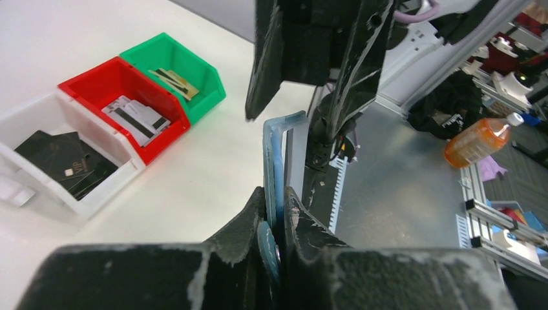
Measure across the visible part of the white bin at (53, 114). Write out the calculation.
Real size ~ 18.7 cm
Opposite edges: (22, 104), (107, 200)
Size in the image = sqrt((107 - 22)**2 + (200 - 104)**2) = 128 px
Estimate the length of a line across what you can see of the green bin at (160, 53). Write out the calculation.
Real size ~ 18.3 cm
Opposite edges: (146, 41), (213, 106)
Size in the image = sqrt((213 - 146)**2 + (106 - 41)**2) = 93 px
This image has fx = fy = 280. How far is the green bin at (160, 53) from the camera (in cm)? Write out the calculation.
Depth = focal length * real size / size in the image = 280 * 18.3 / 93 = 55.1 cm
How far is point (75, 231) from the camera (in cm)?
41.5
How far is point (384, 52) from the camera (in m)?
0.207
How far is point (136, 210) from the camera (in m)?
0.461
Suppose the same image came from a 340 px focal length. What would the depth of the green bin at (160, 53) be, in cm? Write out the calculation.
Depth = focal length * real size / size in the image = 340 * 18.3 / 93 = 66.9 cm
